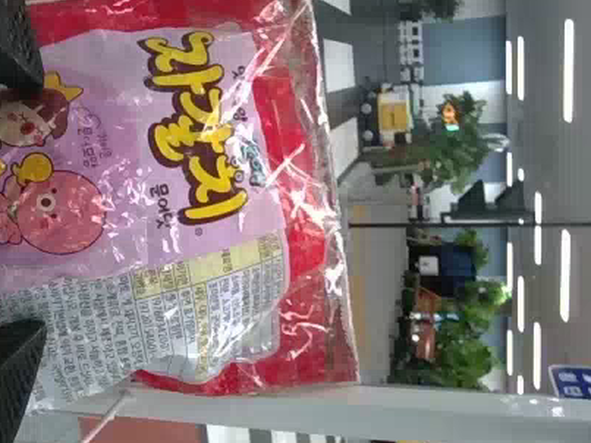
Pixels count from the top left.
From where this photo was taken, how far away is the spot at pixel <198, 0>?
20.6 cm
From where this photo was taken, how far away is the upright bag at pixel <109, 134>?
17.7 cm
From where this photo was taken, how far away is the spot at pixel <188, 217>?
18.6 cm
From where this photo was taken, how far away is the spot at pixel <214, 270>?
19.3 cm
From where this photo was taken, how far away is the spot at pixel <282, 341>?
22.5 cm
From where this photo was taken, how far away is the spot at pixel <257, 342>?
22.1 cm
